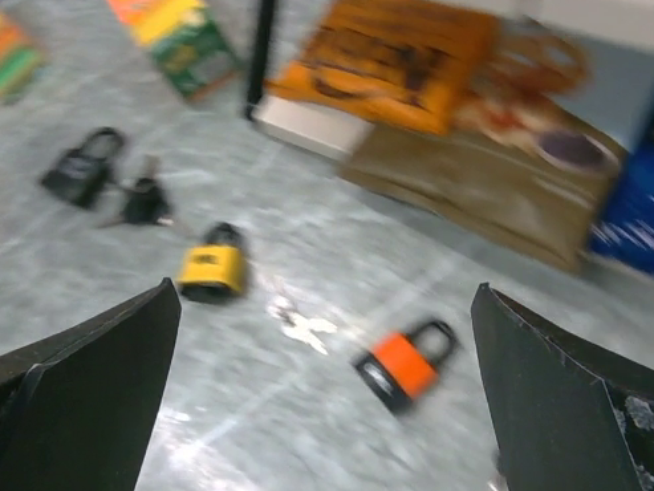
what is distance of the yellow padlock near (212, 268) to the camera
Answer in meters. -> 0.419m
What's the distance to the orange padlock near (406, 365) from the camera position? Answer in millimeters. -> 361mm
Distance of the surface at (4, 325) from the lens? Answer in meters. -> 0.485m
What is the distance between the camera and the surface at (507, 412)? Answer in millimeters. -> 117mm
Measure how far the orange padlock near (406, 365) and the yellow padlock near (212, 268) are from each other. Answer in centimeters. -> 17.0cm
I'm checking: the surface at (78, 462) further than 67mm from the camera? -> Yes
